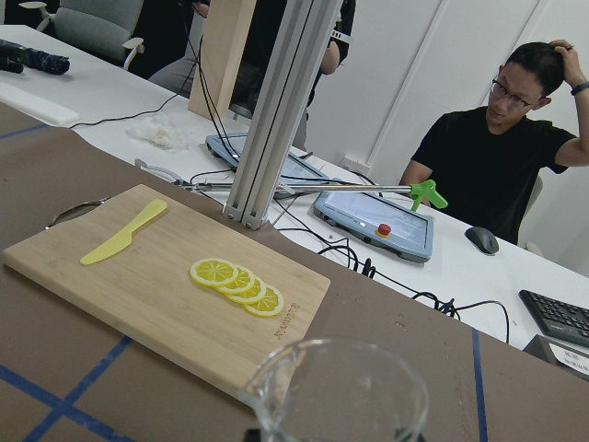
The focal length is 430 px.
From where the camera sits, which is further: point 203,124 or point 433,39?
point 433,39

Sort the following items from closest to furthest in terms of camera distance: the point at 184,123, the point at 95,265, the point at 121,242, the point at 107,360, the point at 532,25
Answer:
the point at 107,360 < the point at 95,265 < the point at 121,242 < the point at 184,123 < the point at 532,25

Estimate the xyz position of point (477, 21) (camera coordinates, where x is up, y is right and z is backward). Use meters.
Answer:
(0.993, 0.911, -2.131)

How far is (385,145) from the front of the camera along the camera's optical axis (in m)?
2.520

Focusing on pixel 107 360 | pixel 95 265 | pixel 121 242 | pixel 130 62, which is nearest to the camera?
pixel 107 360

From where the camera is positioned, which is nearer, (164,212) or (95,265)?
(95,265)

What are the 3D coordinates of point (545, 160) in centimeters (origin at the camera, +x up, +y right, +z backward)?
(20.6, 87.5, -148.9)

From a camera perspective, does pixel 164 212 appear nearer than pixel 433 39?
Yes

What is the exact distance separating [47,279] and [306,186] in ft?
2.193

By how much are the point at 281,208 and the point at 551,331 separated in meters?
0.650

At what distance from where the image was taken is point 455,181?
1581mm

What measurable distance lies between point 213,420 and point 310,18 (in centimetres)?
46.7

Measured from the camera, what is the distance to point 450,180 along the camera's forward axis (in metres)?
1.586

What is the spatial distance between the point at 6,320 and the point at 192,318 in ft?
0.580

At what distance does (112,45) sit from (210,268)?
7.492 feet

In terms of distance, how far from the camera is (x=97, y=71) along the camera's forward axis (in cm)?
135.8

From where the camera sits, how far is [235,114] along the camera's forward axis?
1525 millimetres

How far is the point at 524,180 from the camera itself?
1517mm

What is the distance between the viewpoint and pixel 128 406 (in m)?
0.381

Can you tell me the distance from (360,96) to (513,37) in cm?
81.0

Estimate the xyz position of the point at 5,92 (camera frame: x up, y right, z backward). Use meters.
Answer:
(0.303, -0.691, -1.010)

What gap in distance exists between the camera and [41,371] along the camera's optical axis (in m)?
0.381

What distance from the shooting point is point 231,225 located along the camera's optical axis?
2.169 ft
